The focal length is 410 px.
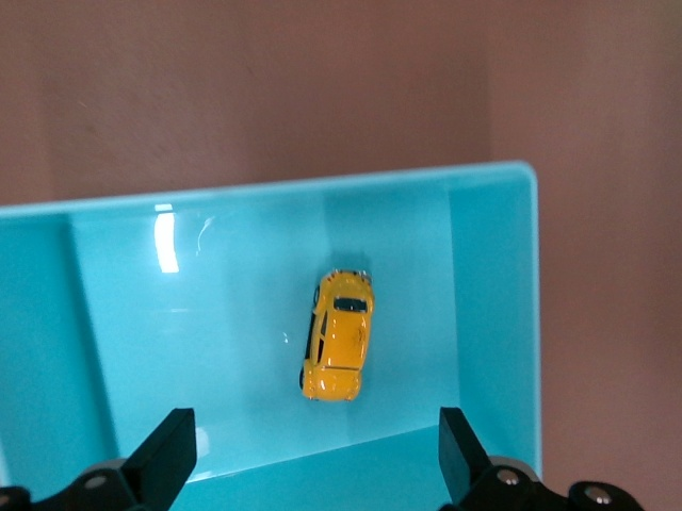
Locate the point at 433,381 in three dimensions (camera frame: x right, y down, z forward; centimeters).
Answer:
(8.0, 10.9, 36.9)

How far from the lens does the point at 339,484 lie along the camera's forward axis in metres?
0.325

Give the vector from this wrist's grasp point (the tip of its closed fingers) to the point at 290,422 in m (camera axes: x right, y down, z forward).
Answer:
(-0.035, 0.073, 0.180)

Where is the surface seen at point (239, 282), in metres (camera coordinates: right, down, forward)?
(-0.081, 0.017, 0.318)

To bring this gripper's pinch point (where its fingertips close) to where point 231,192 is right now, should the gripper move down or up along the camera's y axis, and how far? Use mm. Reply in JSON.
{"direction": "up", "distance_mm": 98}

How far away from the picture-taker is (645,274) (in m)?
0.412

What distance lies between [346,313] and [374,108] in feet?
0.535

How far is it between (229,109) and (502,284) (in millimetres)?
237

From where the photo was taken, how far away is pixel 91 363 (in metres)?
0.299

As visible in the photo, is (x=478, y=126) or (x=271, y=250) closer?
(x=271, y=250)

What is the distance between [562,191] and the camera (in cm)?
37.7

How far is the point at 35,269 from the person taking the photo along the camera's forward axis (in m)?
0.250

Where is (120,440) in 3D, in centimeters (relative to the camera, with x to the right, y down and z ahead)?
(-17.2, 13.9, 31.5)

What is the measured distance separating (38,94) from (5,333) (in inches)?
6.36

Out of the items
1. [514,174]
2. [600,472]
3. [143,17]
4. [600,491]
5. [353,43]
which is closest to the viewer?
[600,491]

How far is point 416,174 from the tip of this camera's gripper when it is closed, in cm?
14.2

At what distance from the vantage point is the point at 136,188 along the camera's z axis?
0.964 ft

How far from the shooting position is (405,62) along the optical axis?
0.328m

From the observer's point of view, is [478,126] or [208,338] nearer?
[208,338]

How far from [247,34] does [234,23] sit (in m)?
0.011

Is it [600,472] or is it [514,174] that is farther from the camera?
[600,472]

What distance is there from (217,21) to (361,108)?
4.73 inches

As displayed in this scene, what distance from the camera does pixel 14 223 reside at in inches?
8.64

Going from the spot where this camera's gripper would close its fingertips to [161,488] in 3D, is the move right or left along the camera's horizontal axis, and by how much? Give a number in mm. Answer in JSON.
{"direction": "left", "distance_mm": 45}

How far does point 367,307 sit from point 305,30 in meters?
0.213

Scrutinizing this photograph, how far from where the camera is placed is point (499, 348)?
31.2 centimetres

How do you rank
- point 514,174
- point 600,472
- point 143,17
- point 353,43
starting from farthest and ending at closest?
point 600,472 > point 353,43 > point 143,17 > point 514,174
